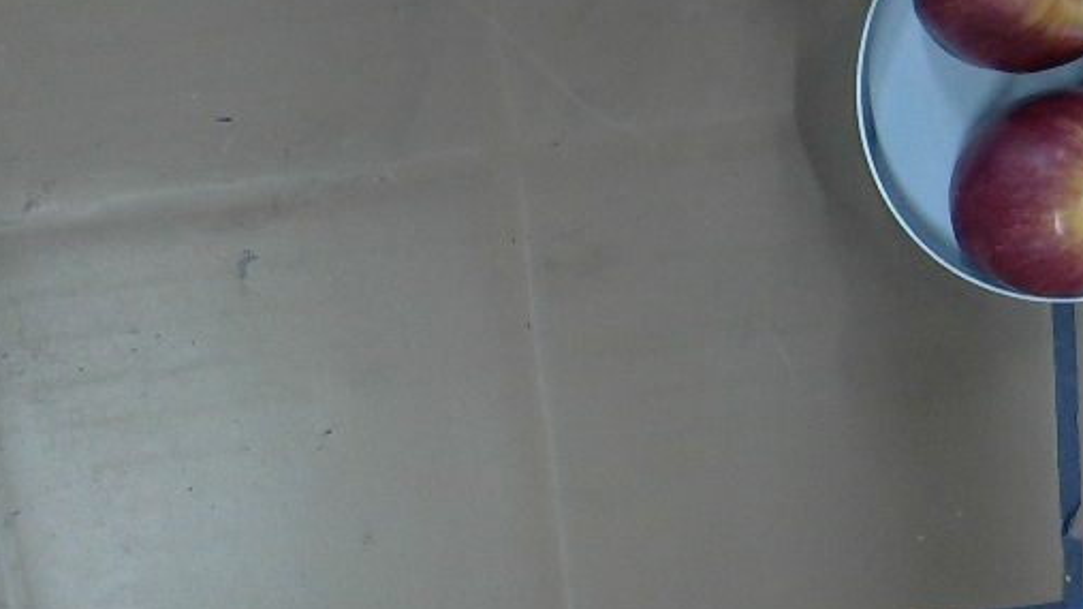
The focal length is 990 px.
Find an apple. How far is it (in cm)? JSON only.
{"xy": [1052, 176], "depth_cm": 36.2}
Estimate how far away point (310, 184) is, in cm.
42.4
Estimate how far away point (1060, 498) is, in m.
0.450
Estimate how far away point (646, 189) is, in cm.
42.7
